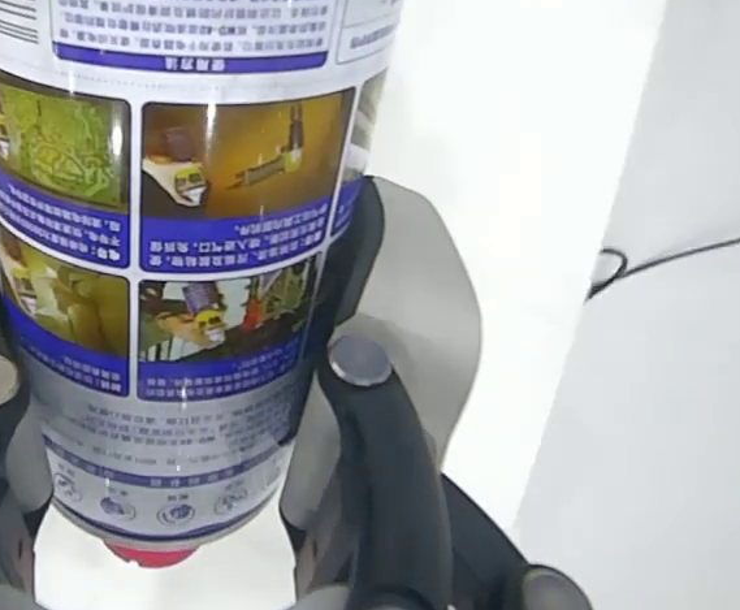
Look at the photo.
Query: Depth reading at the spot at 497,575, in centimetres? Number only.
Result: 8.5
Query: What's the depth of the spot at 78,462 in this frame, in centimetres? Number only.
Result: 10.1
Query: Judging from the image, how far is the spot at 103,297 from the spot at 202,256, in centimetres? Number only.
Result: 1.5
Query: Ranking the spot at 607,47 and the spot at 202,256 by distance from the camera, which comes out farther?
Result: spot at 607,47
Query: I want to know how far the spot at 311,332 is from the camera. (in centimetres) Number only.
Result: 10.2
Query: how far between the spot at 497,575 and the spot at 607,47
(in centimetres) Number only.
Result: 21.2
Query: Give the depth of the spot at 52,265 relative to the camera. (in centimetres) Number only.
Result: 7.9
